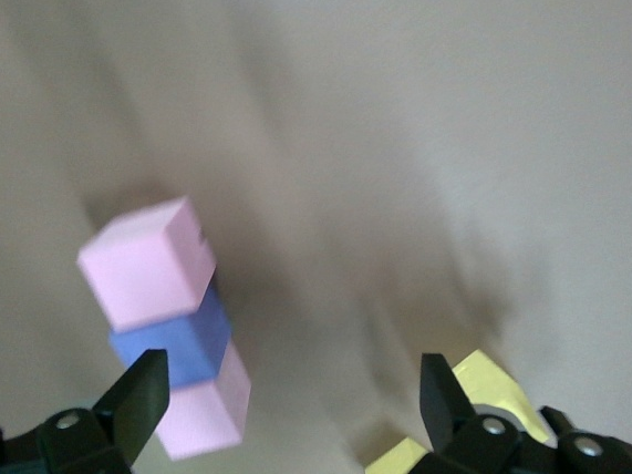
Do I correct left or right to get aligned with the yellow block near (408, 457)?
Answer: Right for the yellow block near (408, 457).
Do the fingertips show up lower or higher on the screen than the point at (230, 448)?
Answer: The fingertips are higher in the image.
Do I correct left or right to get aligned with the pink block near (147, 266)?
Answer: Left for the pink block near (147, 266).
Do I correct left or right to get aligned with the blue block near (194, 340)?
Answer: Left for the blue block near (194, 340).
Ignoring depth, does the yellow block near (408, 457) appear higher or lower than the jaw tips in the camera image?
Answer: In the camera image, the yellow block near (408, 457) appears lower than the jaw tips.
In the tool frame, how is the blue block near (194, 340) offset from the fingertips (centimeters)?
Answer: The hand-frame displacement from the fingertips to the blue block near (194, 340) is 7.8 centimeters to the left, 3.7 centimeters down and 12.8 centimeters forward.
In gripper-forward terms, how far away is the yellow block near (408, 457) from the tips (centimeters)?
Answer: I'd say 21.3 centimeters.
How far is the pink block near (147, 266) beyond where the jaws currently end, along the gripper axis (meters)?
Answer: It's 0.110 meters.
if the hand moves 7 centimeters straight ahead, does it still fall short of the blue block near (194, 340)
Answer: Yes.
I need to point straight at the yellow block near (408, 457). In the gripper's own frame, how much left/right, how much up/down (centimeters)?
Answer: Move 9.0 centimeters to the right and 18.3 centimeters down.
